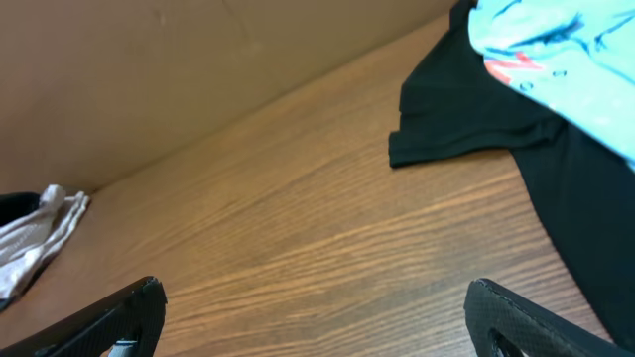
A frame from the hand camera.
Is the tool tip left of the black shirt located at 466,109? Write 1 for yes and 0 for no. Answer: 1
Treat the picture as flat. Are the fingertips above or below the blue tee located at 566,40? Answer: below
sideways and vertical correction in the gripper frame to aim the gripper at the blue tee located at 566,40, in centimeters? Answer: 25.2 centimeters to the right, 6.4 centimeters up
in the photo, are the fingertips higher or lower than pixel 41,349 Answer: higher
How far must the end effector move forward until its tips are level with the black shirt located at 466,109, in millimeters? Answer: 261 millimeters
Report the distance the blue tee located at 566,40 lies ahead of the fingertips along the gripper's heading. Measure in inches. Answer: 11.1 inches
